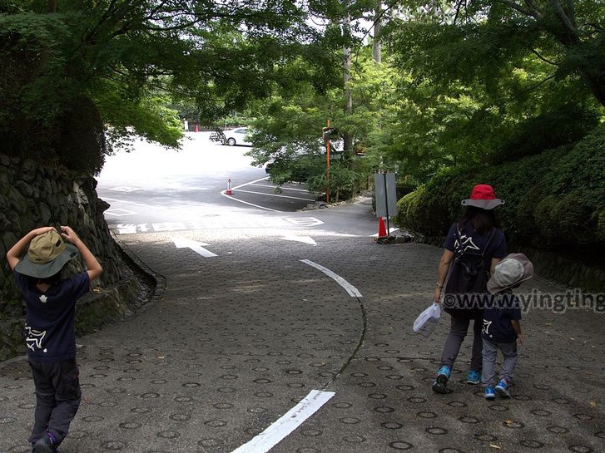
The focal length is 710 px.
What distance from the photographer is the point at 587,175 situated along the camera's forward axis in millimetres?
11104

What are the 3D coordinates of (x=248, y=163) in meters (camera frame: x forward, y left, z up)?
(60.63, 4.64, 5.42)

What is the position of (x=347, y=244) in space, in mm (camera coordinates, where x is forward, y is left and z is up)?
(19547, -1233, -503)

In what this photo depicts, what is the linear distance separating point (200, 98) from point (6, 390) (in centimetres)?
823

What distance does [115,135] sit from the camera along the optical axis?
59.3 feet

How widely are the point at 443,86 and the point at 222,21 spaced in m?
6.25

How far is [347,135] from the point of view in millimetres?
40649

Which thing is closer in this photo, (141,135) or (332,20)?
(332,20)

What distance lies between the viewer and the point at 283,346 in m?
8.23

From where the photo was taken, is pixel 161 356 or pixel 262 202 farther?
pixel 262 202

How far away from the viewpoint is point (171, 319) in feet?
32.5

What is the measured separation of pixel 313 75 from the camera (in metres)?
13.3

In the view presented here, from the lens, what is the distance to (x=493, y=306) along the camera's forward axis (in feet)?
20.4

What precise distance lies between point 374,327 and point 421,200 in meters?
10.8

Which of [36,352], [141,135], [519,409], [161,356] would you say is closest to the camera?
[36,352]

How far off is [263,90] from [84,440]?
849 centimetres

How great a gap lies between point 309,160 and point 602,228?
101 ft

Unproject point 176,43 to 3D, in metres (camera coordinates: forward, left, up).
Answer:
(11.07, 1.97, 2.87)

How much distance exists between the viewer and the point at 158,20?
11.0 meters

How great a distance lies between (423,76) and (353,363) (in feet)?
34.8

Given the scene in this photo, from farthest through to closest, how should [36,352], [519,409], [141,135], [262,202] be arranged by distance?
[262,202] → [141,135] → [519,409] → [36,352]

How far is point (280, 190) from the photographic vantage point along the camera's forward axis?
4448 cm

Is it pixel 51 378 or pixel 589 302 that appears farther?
pixel 589 302
